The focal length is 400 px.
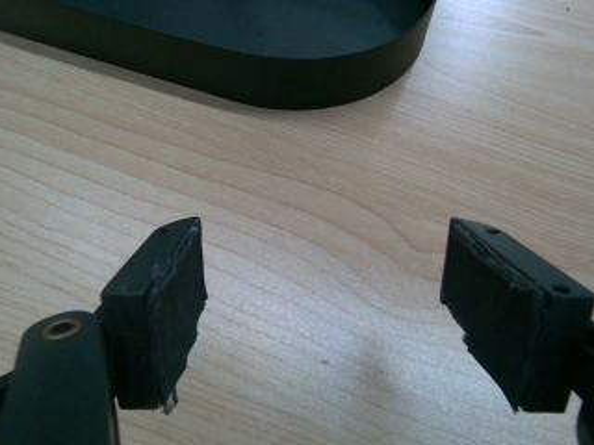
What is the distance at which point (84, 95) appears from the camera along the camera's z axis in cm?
19.5

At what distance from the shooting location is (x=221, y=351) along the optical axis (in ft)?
0.451

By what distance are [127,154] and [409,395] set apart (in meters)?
0.149

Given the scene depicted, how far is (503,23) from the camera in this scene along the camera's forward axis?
0.233 metres

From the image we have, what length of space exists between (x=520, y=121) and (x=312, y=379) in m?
0.156

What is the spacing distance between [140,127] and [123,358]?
143mm

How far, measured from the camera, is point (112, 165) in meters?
0.174

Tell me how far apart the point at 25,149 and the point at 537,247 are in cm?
22.3

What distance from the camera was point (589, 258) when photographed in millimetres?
160

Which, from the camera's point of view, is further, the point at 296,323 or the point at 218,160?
the point at 218,160

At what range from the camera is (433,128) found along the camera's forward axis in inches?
7.52

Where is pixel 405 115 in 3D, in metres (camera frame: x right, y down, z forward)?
(0.052, -0.051, 0.194)

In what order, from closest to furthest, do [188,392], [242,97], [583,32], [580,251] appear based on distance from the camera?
[188,392], [580,251], [242,97], [583,32]

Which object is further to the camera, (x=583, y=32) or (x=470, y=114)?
(x=583, y=32)

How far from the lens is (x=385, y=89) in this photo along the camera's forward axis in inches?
7.96

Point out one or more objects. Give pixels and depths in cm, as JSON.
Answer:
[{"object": "oval black tray", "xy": [268, 63], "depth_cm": 17.1}]

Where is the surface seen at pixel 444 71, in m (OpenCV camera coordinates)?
(0.077, -0.079, 0.211)

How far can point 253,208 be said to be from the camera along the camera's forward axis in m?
0.166
